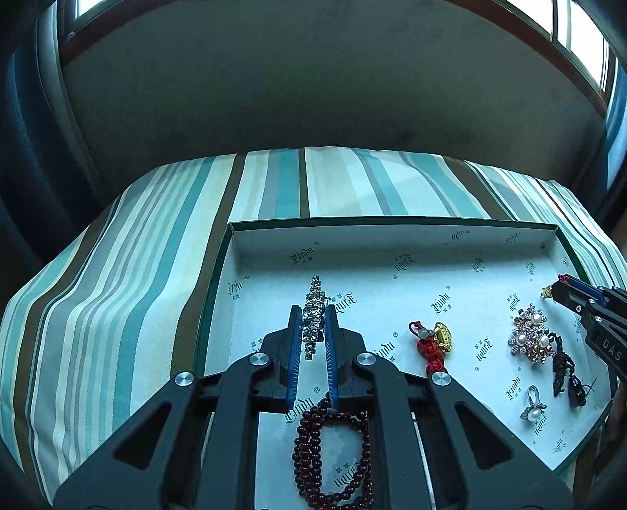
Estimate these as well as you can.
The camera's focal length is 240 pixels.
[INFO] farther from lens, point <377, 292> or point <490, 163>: point <490, 163>
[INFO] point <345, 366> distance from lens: 7.5 centimeters
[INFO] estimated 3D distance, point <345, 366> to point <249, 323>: 9.3 centimeters
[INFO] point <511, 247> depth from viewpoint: 18.2 centimeters
